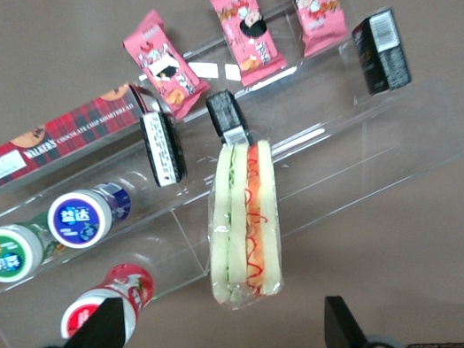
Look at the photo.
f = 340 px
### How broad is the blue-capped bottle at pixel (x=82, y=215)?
5.0 cm

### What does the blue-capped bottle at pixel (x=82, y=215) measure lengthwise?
8.7 cm

